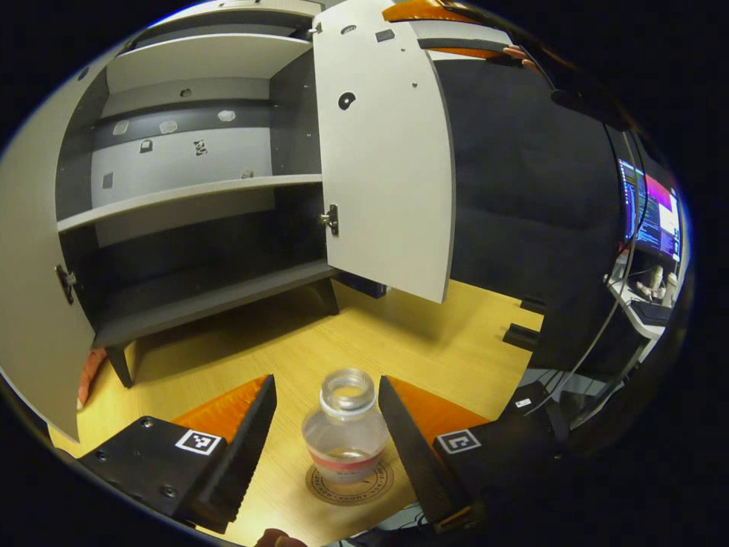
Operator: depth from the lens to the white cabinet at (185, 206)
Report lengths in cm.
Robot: Roughly 42.3 centimetres from the viewpoint.
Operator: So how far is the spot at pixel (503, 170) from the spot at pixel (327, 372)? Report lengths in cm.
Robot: About 114.3 centimetres apart.
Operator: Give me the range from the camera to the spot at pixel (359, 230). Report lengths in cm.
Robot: It's roughly 36.9 centimetres from the lens.
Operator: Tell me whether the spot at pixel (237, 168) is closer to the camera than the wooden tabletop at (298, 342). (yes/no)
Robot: no
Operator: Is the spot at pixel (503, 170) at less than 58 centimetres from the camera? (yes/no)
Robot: no
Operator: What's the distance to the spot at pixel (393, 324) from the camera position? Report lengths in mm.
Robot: That's 461 millimetres.
